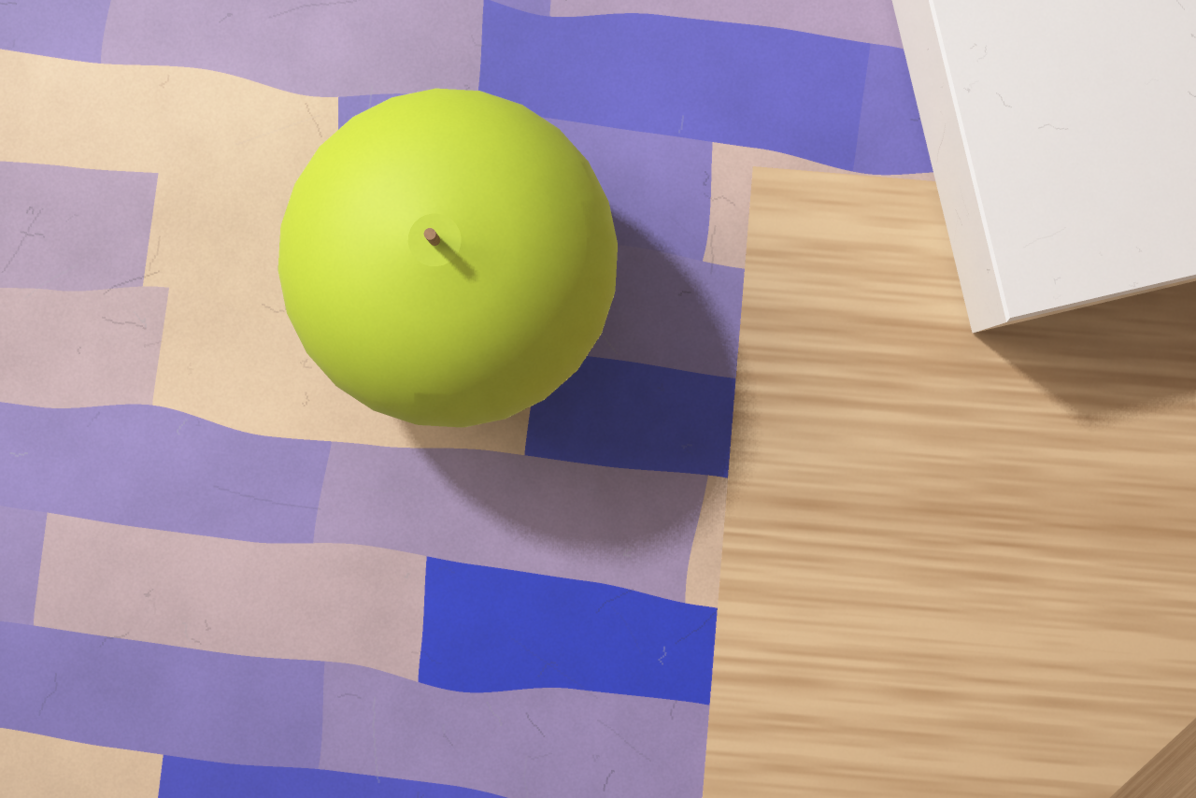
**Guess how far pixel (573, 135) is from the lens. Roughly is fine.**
0.44 meters

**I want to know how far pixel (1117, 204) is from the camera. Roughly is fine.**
0.40 meters

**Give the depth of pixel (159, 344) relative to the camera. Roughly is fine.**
0.44 meters

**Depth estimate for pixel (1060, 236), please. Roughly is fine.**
0.40 meters

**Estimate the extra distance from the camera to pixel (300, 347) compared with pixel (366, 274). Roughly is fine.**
0.07 meters

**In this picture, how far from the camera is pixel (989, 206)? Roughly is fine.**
0.40 meters

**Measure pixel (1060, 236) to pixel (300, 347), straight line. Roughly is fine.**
0.19 meters

